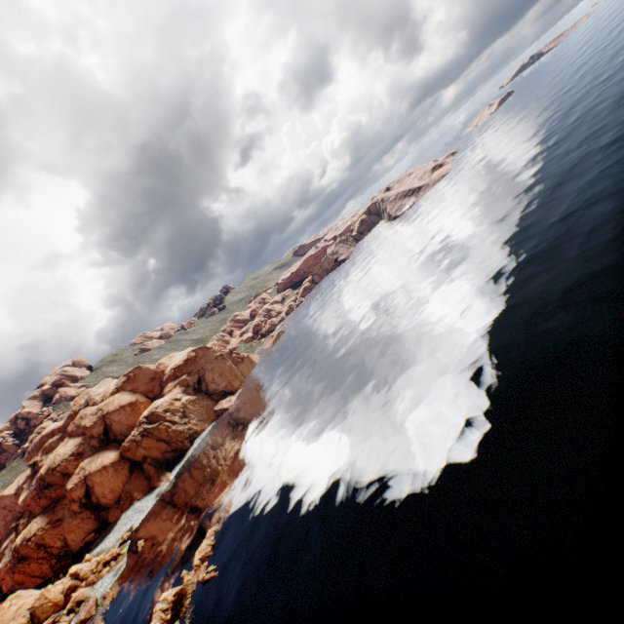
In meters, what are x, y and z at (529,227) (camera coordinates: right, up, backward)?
(32.67, 12.65, -46.78)

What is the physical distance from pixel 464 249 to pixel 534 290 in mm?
24556

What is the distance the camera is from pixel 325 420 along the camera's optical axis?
46.8 metres

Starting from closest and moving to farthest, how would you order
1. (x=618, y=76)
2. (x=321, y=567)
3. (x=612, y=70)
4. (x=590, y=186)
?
1. (x=321, y=567)
2. (x=590, y=186)
3. (x=618, y=76)
4. (x=612, y=70)

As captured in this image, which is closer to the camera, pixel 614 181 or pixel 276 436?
pixel 614 181

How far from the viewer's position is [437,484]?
84.8 ft

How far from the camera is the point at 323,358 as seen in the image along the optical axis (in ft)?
221

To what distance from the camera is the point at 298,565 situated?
29688 millimetres

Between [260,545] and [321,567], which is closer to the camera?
[321,567]

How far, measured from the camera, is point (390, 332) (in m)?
53.4

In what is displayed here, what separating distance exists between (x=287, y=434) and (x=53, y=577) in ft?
252

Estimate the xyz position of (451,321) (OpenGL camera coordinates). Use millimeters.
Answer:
(19143, -1267, -42688)

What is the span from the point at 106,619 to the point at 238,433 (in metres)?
33.5

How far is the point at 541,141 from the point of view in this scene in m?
72.8

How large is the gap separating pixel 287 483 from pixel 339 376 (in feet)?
63.3

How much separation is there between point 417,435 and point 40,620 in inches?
2957

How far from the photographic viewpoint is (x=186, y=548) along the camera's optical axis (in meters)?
47.4

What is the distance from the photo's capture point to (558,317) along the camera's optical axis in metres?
30.0

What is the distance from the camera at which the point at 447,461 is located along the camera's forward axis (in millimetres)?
26797

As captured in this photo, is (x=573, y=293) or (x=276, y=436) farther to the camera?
(x=276, y=436)

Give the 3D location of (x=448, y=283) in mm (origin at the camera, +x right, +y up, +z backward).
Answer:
(22790, 4785, -51906)

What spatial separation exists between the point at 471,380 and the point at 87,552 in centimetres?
9865

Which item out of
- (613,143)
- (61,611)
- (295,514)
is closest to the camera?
(295,514)
